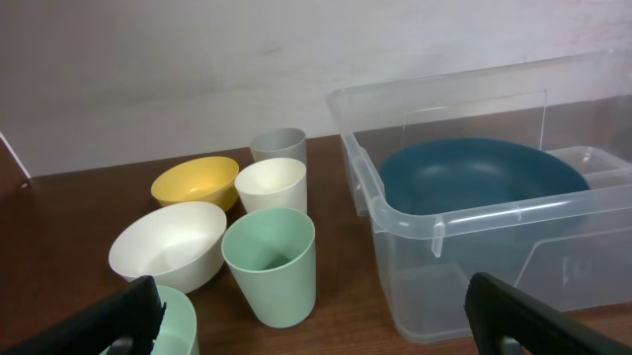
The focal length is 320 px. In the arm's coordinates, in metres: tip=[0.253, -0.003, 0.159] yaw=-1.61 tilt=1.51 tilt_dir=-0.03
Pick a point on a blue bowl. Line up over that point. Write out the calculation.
Blue bowl: pixel (446, 176)
Spot straight below the gripper: below the picture
Offset right in the picture ≈ 0.150 m
Offset up in the picture ≈ 0.293 m
Picture right, in the arm's axes = (cos(yaw), sin(yaw)) = (cos(-1.61), sin(-1.61)) = (-0.039, -0.999)
Picture up, in the arm's axes = (-sin(yaw), cos(yaw)) = (0.999, -0.039)
Move = offset right * picture right + offset up * picture up = 0.150 * (-0.039, -0.999) + 0.293 * (0.999, -0.039) = (0.287, -0.161) m
New position = tip + move = (0.253, -0.003) + (0.287, -0.161) = (0.540, -0.164) m
Distance to move = sqrt(0.287^2 + (-0.161)^2) = 0.329 m
Lined up to begin with (within 0.02 m)? 0.329 >= 0.02, so no
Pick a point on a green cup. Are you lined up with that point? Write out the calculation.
Green cup: pixel (269, 248)
Spot straight below the gripper: below the picture
Offset right in the picture ≈ -0.059 m
Offset up in the picture ≈ 0.160 m
Picture right, in the arm's axes = (cos(yaw), sin(yaw)) = (cos(-1.61), sin(-1.61)) = (-0.039, -0.999)
Picture up, in the arm's axes = (-sin(yaw), cos(yaw)) = (0.999, -0.039)
Move = offset right * picture right + offset up * picture up = -0.059 * (-0.039, -0.999) + 0.160 * (0.999, -0.039) = (0.162, 0.053) m
New position = tip + move = (0.253, -0.003) + (0.162, 0.053) = (0.415, 0.050) m
Distance to move = sqrt(0.162^2 + 0.053^2) = 0.170 m
Lined up (within 0.02 m)? 0.170 >= 0.02, so no
